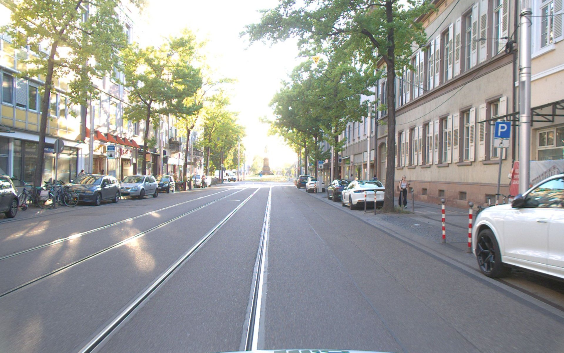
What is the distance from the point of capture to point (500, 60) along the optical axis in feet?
63.8

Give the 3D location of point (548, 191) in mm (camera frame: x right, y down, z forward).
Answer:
(3804, 239, 6885)

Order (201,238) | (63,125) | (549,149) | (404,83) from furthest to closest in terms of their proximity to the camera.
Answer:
(404,83) → (63,125) → (549,149) → (201,238)

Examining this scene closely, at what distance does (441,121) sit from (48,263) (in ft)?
74.0

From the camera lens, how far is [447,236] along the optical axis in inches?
498

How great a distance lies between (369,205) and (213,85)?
117 feet

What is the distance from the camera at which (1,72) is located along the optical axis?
78.5 ft

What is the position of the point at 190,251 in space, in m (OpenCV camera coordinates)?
(-1.86, 1.44, 9.22)

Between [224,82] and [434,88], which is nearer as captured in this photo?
[434,88]

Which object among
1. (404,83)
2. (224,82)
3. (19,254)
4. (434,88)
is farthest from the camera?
(224,82)

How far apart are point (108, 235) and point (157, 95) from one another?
23709mm

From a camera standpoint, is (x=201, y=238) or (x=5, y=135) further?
(x=5, y=135)

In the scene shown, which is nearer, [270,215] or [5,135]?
[270,215]

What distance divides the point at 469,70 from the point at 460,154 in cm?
388

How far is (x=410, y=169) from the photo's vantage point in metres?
31.8

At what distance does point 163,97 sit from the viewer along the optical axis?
114 ft

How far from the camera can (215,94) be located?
5232 cm

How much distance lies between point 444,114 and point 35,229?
20447 millimetres

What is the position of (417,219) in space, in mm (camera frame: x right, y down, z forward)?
(4792, 1602, 17312)

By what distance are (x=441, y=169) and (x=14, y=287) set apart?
23.1 meters

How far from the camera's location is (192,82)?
37.3m

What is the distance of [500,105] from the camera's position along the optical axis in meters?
19.3

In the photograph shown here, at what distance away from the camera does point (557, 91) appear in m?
15.5
